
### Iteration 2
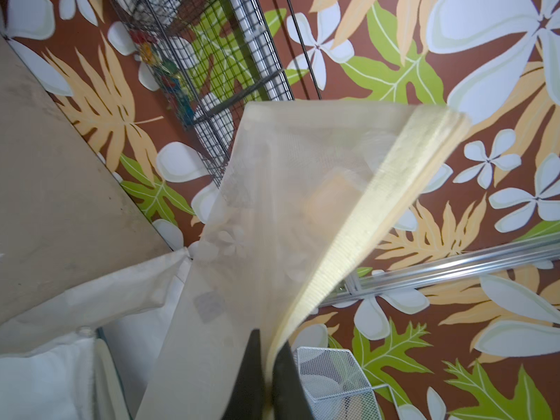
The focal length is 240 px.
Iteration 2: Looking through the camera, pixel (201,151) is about 45.4 cm away.

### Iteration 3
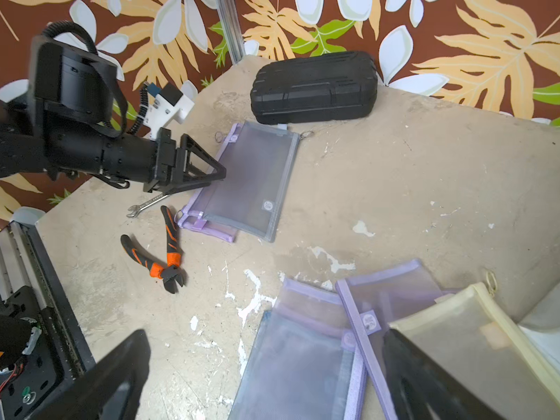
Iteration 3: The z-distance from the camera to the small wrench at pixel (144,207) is 44.7 cm.
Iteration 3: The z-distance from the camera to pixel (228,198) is 41.9 cm.
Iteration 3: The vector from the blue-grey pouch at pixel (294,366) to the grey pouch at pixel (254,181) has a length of 28.0 cm.
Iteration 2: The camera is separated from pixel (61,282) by 33.8 cm.
